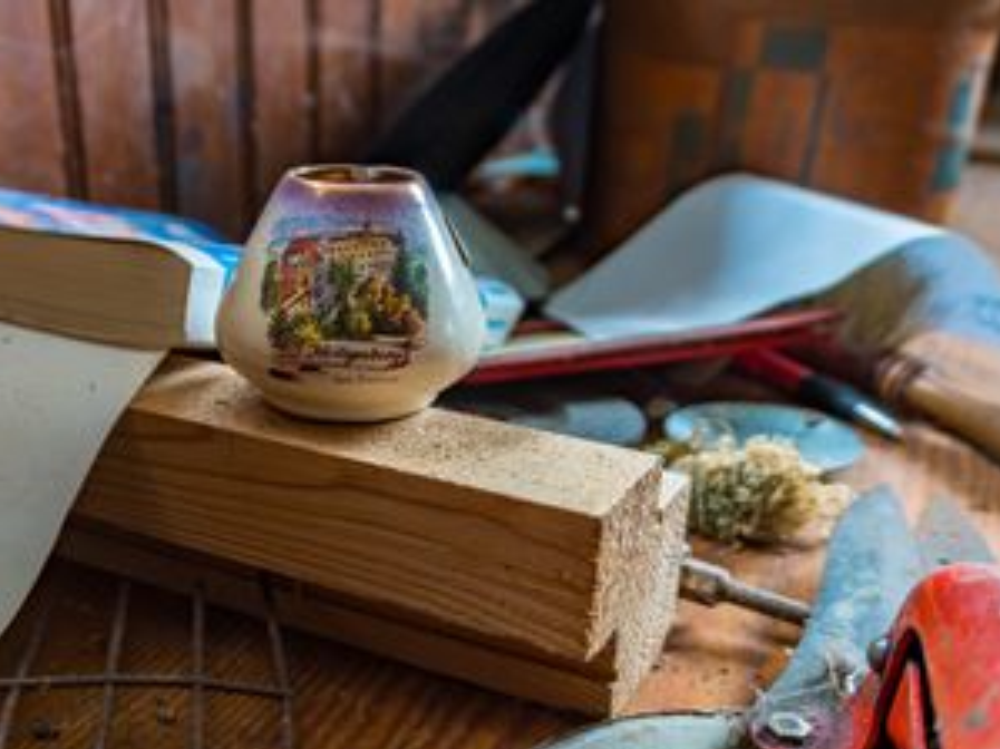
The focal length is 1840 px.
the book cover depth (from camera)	47.8 cm.
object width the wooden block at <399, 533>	5.2 cm.
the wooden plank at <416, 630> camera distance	42.1 cm.
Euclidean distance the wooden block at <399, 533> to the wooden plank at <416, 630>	3.5 cm.
